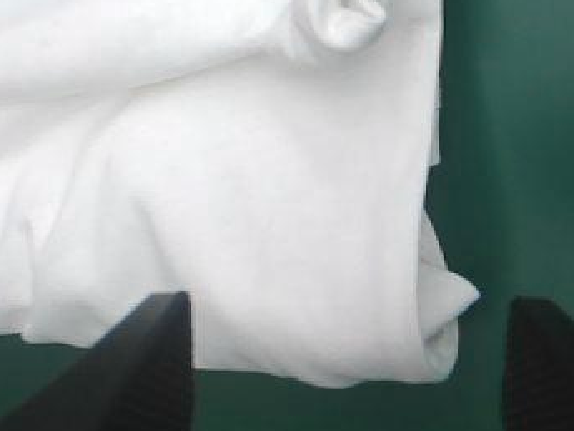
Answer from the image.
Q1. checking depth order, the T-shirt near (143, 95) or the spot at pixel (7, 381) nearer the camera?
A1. the T-shirt near (143, 95)

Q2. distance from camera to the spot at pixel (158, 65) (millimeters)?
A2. 225 mm

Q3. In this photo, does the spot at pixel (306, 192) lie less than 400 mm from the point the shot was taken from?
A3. yes

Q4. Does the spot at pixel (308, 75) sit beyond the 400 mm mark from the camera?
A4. no

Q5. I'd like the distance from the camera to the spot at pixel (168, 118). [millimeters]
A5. 231 mm

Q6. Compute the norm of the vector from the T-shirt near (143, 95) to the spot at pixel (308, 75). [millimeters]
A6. 52 mm

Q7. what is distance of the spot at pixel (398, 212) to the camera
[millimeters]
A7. 201 mm

